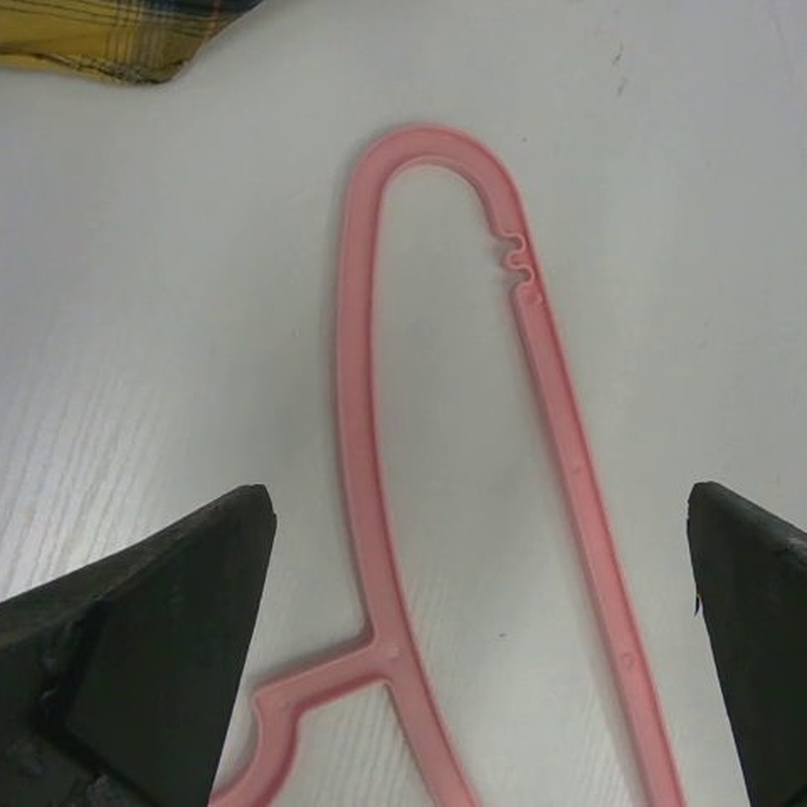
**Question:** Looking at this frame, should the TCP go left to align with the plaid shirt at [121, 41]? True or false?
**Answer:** True

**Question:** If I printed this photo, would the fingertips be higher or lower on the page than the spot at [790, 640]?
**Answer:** Higher

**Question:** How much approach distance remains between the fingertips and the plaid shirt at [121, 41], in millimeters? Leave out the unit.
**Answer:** 187

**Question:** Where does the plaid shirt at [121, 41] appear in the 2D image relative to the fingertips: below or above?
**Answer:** Above

